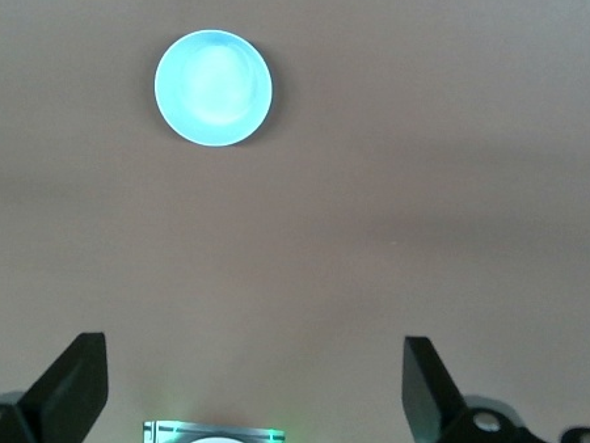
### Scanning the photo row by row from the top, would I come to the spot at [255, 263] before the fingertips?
Yes.

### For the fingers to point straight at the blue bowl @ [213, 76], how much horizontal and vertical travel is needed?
Left by 2.9 inches / up by 4.3 inches.

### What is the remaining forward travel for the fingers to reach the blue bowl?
Roughly 16.1 inches.

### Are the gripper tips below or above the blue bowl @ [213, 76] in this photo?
Below.

